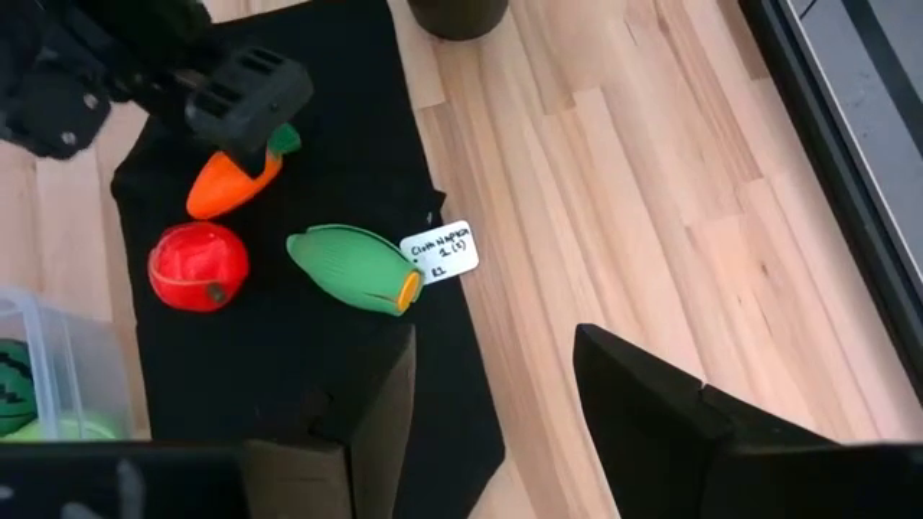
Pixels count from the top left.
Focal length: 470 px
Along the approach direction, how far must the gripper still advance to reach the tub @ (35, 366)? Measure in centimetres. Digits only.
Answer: 12.0
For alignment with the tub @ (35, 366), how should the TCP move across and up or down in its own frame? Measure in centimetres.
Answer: 23.8 left / 8.5 down
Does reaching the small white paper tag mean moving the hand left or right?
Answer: left
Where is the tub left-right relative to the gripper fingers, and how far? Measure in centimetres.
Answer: 23.8 left
